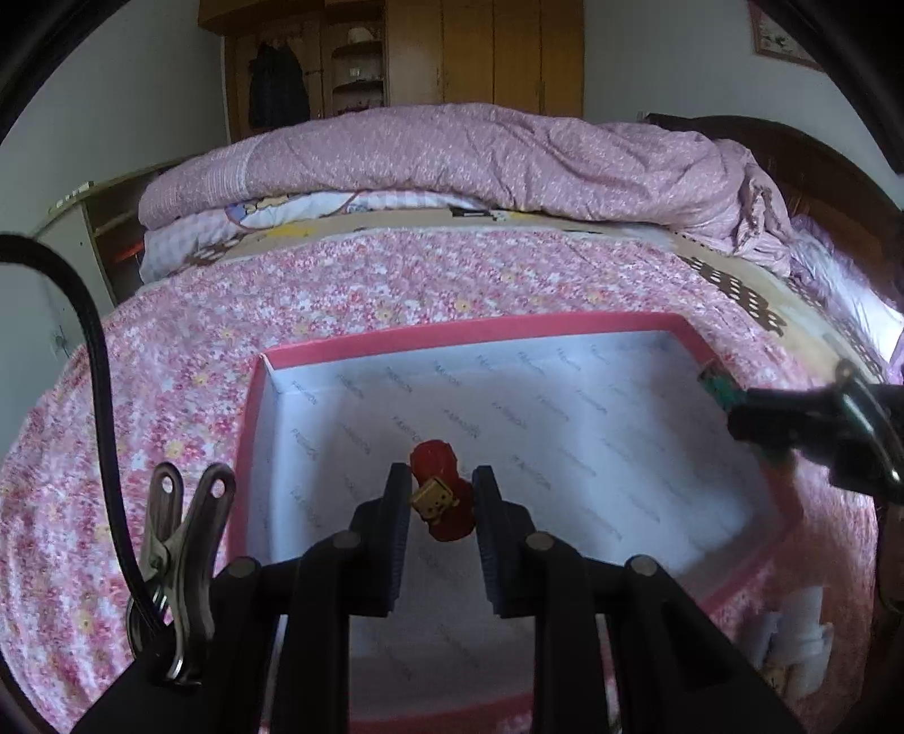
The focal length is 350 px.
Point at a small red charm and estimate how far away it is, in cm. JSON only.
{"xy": [444, 498], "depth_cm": 11.3}
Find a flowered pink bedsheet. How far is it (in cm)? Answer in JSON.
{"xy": [186, 343], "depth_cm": 23.2}
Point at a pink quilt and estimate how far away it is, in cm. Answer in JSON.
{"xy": [563, 166], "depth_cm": 55.4}
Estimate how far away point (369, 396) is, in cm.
18.3
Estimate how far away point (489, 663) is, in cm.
10.3
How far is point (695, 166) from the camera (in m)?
0.44
